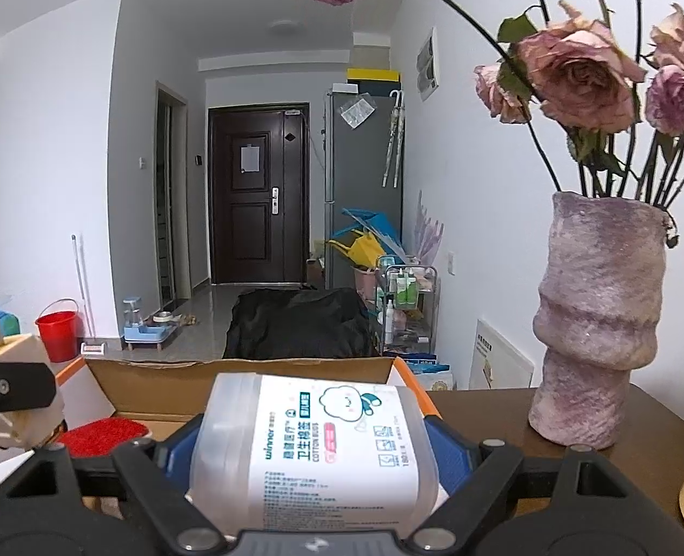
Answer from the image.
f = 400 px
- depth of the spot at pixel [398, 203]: 9.2 ft
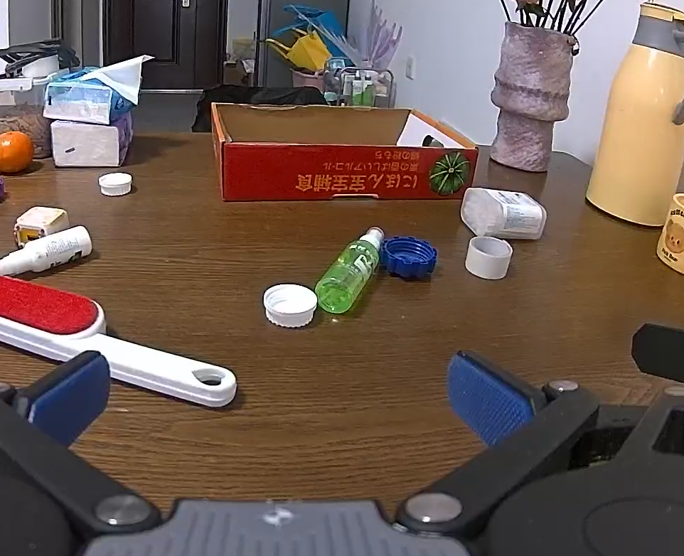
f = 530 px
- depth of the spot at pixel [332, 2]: 9.6 ft
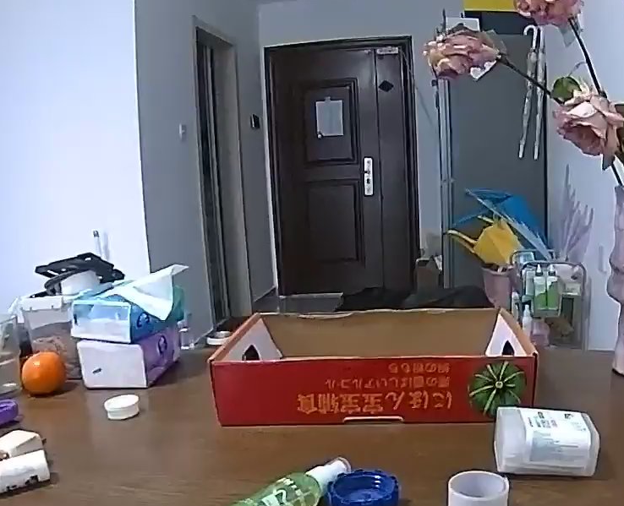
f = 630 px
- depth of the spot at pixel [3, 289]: 10.5 ft
